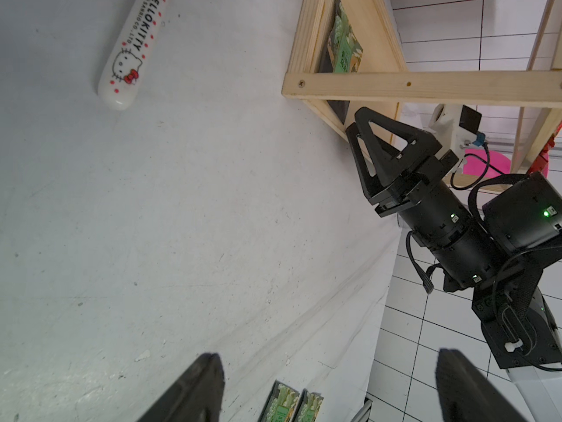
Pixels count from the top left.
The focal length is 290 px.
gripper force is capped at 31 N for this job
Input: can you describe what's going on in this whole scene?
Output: a pale, scuffed tabletop fills most of the view, with a white hello kitty item near the top left and a couple of green items at the bottom edge. a black robot arm reaches in from the right beside a light wooden frame, and white tiles show behind it. two dark gripper fingers poke in at the bottom.
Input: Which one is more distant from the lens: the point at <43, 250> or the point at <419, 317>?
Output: point at <419, 317>
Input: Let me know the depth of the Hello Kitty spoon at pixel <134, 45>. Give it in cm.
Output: 16
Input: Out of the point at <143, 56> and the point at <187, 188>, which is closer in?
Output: point at <143, 56>
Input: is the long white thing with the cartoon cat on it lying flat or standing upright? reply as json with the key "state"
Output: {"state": "lying flat"}
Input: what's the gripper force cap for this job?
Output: 31 N
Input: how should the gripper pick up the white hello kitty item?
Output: close the fingers gently across its narrow sides and lift it slowly so it doesn't slip or roll.
